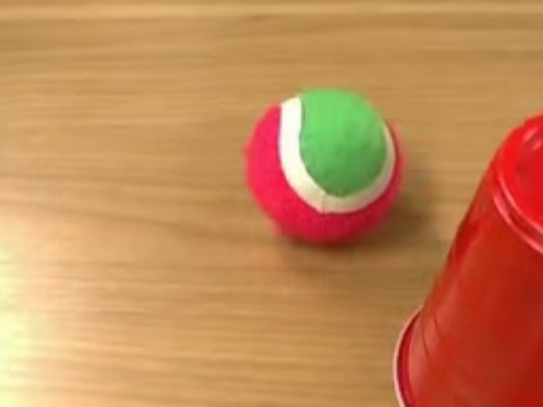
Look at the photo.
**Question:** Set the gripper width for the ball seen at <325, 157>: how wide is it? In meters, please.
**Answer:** around 0.064 m

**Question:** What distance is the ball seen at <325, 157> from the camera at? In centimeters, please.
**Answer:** around 32.8 cm

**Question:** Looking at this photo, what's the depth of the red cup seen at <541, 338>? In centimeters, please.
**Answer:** around 24.2 cm

